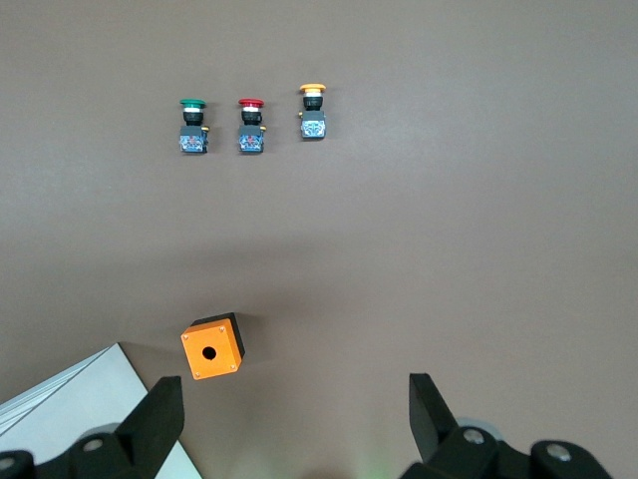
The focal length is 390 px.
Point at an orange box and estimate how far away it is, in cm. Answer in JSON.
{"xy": [213, 346], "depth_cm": 59.5}
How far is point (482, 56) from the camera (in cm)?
58.8
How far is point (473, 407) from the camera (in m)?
0.68
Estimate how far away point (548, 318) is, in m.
0.65
